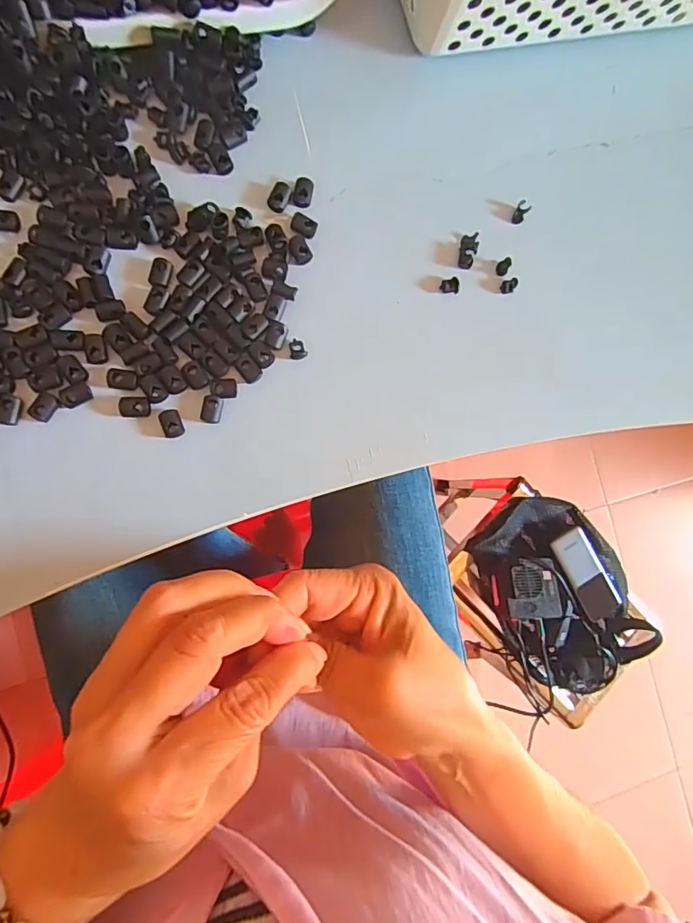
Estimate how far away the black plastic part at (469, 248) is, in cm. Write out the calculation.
Edges: (472, 234), (467, 270)
Physical span ≈ 2.3 cm
Apparent span = √((472 - 467)² + (270 - 234)²) = 36 px
Focal length ≈ 490 px
Depth = focal length · physical span / apparent span = 490 · 2.3 / 36 = 31.3 cm
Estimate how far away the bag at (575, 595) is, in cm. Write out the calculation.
Edges: (507, 503), (609, 685)
Physical span ≈ 29.4 cm
Apparent span = √((609 - 507)² + (685 - 503)²) = 209 px
Depth = focal length · physical span / apparent span = 490 · 29.4 / 209 = 68.9 cm
